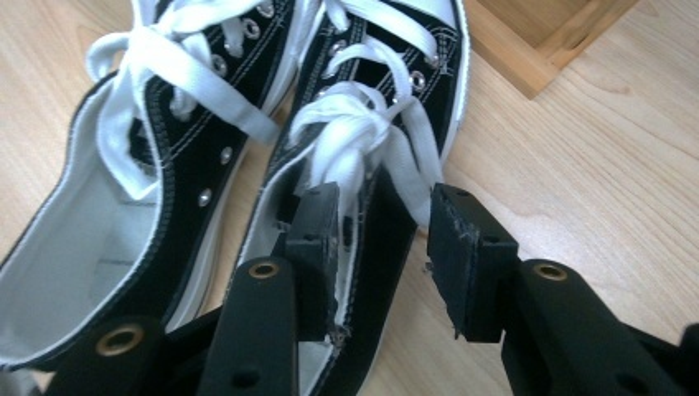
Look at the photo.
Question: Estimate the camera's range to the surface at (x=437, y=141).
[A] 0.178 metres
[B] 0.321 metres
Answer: [A]

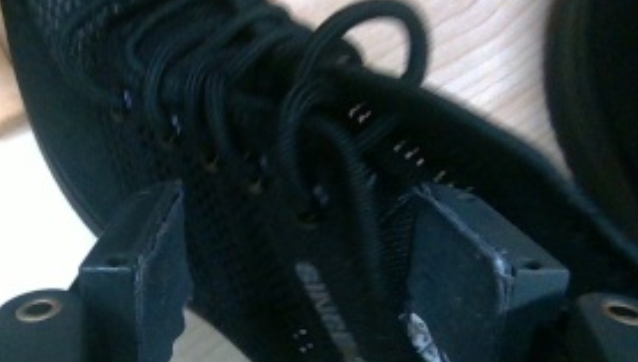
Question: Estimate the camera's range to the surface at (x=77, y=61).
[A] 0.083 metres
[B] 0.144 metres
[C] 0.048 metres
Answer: [B]

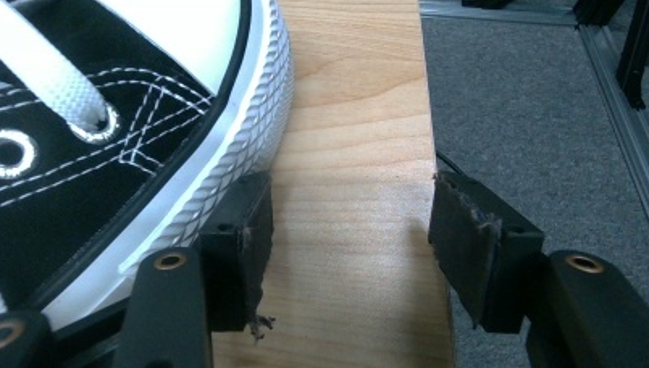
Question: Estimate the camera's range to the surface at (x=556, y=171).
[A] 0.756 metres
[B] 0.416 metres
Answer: [A]

